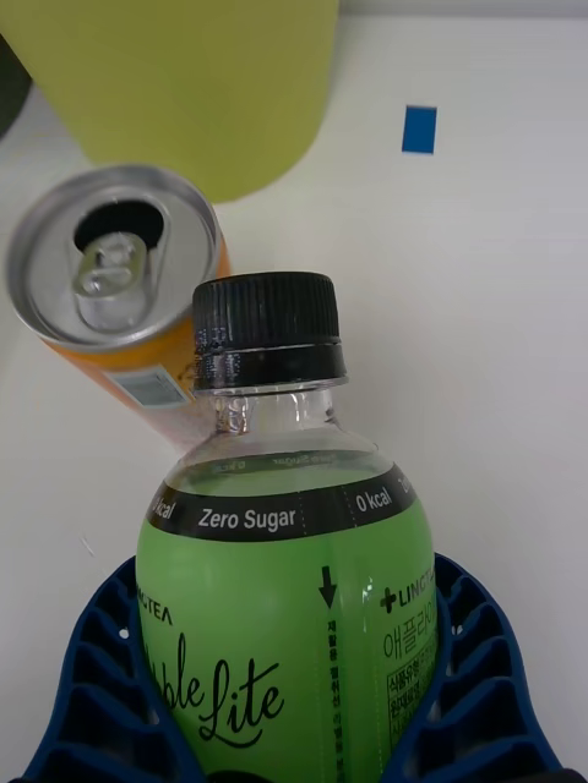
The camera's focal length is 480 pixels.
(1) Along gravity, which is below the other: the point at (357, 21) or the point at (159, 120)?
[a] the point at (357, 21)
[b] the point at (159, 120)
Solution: a
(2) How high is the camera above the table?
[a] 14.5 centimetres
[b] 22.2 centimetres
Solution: b
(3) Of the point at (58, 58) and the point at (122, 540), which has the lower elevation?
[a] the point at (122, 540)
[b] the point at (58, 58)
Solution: a
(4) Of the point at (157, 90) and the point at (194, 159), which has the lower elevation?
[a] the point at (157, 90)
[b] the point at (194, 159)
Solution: b
